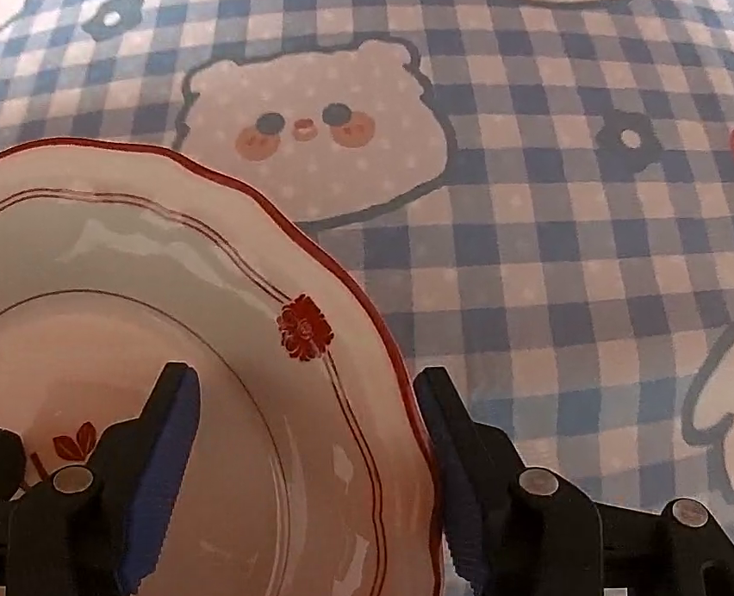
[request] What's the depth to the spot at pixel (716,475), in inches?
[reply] 5.9 inches.
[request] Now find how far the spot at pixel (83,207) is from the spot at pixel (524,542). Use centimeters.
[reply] 11.5 centimeters.
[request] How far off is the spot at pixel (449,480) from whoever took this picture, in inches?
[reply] 3.5 inches.
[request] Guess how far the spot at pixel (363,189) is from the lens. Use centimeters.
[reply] 17.7 centimeters.
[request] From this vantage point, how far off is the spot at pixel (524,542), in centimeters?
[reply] 7.3 centimeters.
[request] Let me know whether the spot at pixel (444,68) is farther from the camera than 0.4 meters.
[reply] Nope.
